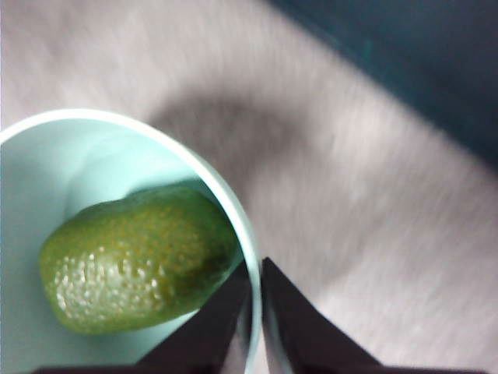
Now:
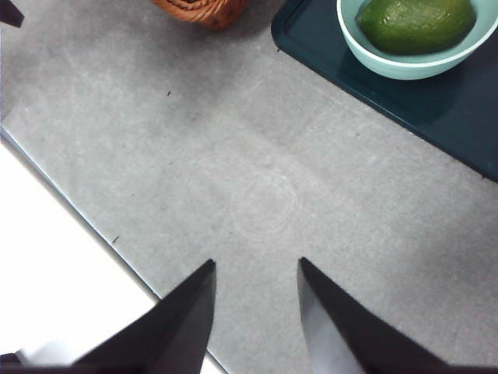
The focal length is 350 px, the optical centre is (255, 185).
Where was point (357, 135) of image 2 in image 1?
[332, 144]
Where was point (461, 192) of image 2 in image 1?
out of view
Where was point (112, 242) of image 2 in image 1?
out of view
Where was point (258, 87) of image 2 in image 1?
[137, 37]
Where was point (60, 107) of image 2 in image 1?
out of view
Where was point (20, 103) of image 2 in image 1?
out of view
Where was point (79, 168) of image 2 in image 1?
out of view
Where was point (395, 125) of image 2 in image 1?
[410, 123]
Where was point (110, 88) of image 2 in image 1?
out of view
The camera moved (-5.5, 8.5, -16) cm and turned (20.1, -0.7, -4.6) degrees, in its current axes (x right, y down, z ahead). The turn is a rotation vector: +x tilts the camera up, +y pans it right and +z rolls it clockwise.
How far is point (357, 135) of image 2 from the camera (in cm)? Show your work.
In image 1: (332, 144)
Lens distortion: small
Corrected for the turn = (332, 144) rotated by (-20.1, 0.7, 4.6) degrees = (337, 275)
Parallax in y = 275 − 135 = 140 px
Pixels from centre = 275 − 185 = 90 px
Depth = (focal length × move down − pixels from centre × move ahead) ÷ parallax = (350 × 8.5 − 90 × (-16)) ÷ 140 = (2975 − (-1440)) ÷ 140 = 4415 ÷ 140 = 31.5 cm
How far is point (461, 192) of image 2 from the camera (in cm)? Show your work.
In image 1: out of view, so can't triangulate
Estimated depth ≈ 28.2 cm
